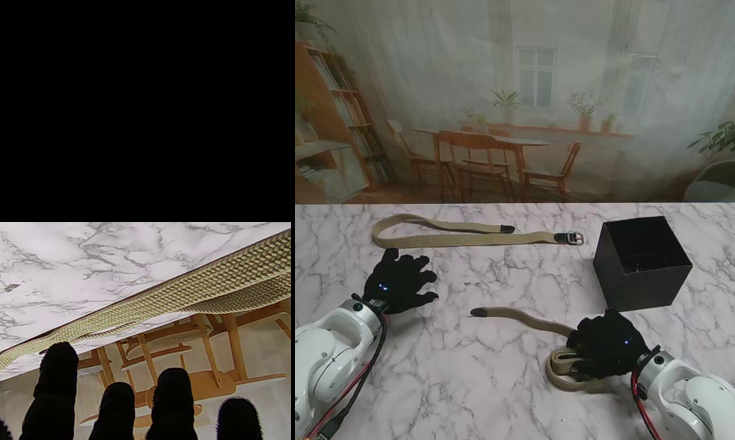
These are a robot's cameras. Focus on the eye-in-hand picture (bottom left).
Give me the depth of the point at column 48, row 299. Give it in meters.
0.264

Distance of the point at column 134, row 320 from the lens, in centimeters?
33.3

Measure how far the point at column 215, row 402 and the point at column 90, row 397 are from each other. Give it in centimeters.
26.1

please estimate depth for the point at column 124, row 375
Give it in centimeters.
63.5

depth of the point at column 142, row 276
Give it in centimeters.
27.5

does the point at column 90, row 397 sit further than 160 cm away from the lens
no

